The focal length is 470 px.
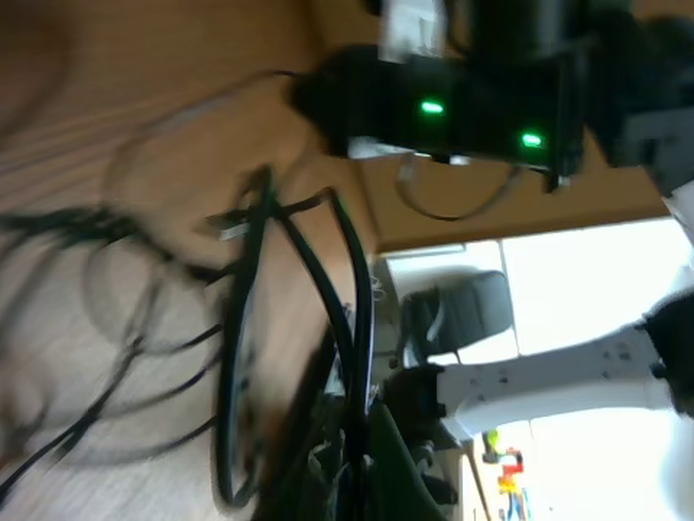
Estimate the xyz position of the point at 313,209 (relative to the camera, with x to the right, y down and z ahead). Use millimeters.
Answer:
(-45, -70, 643)

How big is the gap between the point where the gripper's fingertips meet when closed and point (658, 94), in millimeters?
215

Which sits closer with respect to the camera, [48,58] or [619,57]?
[619,57]

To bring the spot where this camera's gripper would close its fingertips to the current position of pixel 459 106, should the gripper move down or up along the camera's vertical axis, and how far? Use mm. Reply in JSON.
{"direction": "up", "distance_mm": 119}

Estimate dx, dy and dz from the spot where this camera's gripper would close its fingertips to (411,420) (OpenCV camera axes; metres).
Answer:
(0.061, 0.125, 0.368)

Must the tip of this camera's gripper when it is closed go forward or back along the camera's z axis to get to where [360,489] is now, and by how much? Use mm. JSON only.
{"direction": "back", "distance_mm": 33}

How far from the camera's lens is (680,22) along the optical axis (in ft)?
0.763

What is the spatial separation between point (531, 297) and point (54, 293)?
2.172m

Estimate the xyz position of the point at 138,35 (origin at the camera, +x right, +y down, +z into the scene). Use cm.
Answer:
(-16.1, -17.4, 36.9)

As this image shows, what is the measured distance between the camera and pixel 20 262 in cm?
25.4

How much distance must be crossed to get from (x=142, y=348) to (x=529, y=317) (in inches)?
85.24

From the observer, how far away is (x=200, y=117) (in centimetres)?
43.1

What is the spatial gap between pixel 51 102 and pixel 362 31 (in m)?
0.617

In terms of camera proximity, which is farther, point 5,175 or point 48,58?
point 48,58

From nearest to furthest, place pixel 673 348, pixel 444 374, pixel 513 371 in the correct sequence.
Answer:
pixel 673 348
pixel 513 371
pixel 444 374

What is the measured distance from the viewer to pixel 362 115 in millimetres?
279

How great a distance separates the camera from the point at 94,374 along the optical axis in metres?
0.285

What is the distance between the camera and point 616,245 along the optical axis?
77.60 inches

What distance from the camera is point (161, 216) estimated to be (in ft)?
1.183

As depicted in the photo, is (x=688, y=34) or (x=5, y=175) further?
(x=5, y=175)

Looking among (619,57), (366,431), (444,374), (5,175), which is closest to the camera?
(366,431)

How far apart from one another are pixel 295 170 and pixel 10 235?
15.51 inches

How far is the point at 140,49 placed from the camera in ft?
1.213

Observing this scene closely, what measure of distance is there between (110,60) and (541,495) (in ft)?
9.204

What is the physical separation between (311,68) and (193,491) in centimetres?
60.8

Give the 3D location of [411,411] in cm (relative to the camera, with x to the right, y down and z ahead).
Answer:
(6.5, 15.1, 46.6)

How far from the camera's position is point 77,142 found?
0.981 ft
